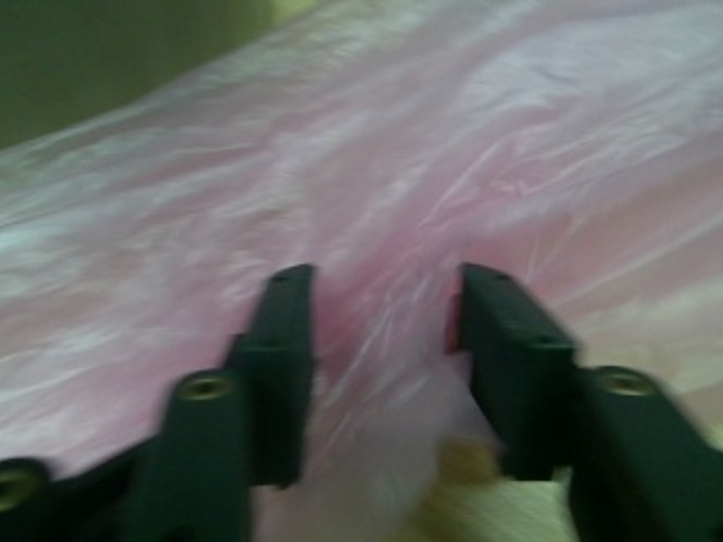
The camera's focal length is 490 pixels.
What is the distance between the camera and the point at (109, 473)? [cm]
About 6.0 cm.

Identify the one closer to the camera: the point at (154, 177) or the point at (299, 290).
The point at (299, 290).

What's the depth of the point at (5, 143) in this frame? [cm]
About 14.3 cm.

